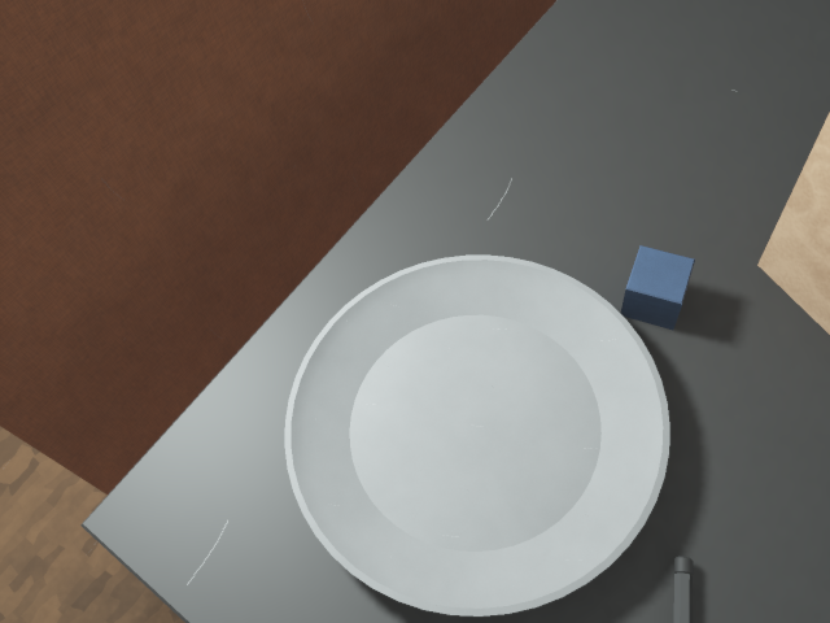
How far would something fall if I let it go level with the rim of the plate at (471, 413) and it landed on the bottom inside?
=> 1.7 cm
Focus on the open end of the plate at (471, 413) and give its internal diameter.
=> 23.1 cm
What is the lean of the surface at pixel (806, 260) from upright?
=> 0 degrees
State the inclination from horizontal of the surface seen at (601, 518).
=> 25 degrees
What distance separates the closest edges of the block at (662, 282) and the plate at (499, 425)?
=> 0.9 cm
